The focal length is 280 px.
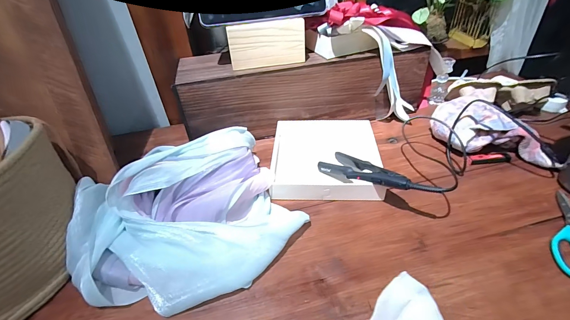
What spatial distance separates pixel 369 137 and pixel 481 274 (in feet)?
0.996

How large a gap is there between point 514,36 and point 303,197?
84.0 cm

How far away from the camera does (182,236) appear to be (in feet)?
1.363

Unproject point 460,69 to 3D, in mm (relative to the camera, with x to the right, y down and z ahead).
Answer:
(558, -288, 904)

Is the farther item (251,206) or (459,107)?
(459,107)

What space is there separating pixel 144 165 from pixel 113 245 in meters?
0.131

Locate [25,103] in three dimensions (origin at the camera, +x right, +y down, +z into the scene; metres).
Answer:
(-0.440, -0.096, 0.481)

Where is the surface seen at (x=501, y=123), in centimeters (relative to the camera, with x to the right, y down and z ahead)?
(41.5, -7.1, 54.6)

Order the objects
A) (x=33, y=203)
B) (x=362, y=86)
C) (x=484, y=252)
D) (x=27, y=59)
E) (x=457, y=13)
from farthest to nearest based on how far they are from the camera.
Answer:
(x=457, y=13), (x=362, y=86), (x=27, y=59), (x=484, y=252), (x=33, y=203)

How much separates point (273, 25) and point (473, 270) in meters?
0.532

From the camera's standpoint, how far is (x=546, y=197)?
48.7 centimetres

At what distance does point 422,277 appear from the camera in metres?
0.401

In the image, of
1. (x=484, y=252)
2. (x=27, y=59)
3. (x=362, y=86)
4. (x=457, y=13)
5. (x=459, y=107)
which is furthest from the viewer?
(x=457, y=13)

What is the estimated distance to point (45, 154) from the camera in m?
0.417

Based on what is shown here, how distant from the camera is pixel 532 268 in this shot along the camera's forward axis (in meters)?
0.391

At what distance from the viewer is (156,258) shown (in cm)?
38.9

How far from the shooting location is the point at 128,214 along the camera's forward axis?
0.454 meters

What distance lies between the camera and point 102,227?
436 mm

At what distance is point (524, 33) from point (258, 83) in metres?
0.821

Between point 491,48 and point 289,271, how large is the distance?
3.061 ft

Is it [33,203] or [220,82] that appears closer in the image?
[33,203]

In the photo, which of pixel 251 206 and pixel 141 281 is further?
pixel 251 206

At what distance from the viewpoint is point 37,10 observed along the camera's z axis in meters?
0.425
